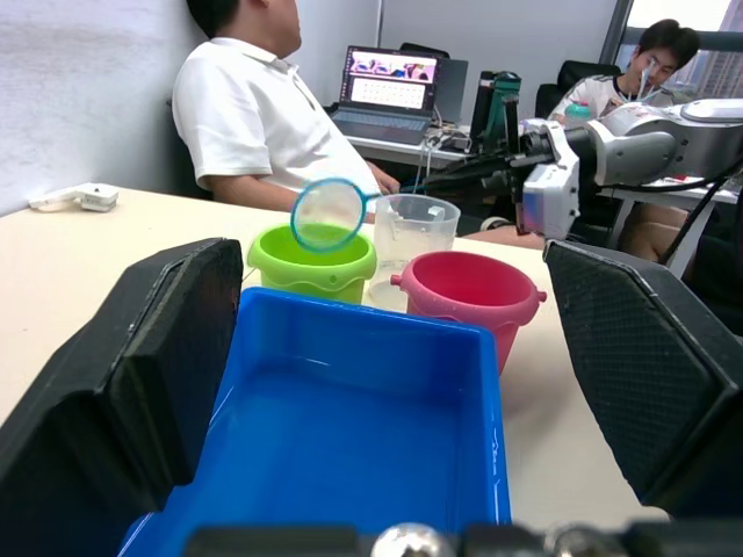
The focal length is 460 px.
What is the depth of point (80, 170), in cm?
75.0
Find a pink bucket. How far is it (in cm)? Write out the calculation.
Pixel: (442, 281)
Edge pixels: (414, 259), (518, 327)
Size in the image = sqrt((518 - 414)**2 + (327 - 259)**2) = 124 px
True size ~ 9.9 cm
Depth = focal length * true size / size in the image = 460 * 9.9 / 124 = 36.7 cm
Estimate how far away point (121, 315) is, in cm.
6.3
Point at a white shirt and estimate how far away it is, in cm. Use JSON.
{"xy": [249, 118], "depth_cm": 88.7}
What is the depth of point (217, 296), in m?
0.08
